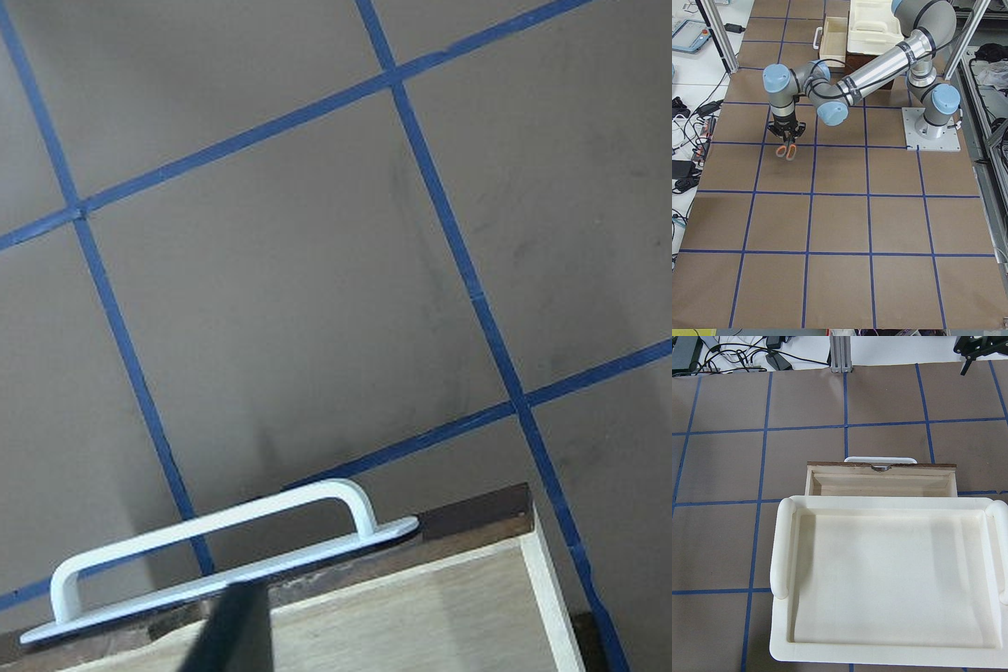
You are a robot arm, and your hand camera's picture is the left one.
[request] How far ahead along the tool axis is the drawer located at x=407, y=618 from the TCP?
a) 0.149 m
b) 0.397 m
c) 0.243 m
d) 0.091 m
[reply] c) 0.243 m
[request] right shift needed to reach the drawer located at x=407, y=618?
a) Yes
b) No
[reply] b) No
